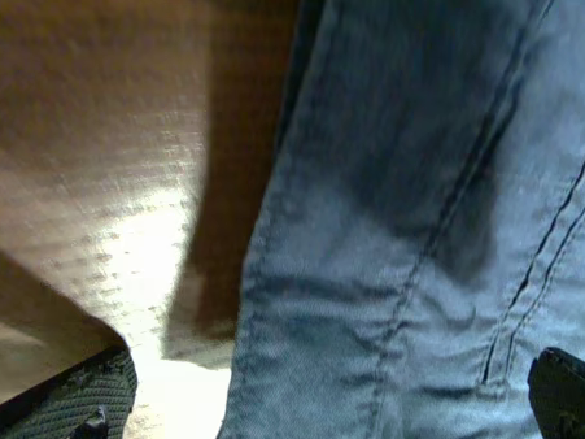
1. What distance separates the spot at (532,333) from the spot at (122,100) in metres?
0.144 meters.
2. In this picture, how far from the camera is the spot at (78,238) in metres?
0.085 meters.
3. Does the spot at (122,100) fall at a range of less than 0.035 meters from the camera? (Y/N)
N.
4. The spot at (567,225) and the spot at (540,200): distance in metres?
0.018 meters.
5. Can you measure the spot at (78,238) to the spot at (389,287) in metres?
0.072 meters.
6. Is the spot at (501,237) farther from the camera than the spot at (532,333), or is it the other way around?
The spot at (532,333).
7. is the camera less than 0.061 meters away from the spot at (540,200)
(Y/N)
N.
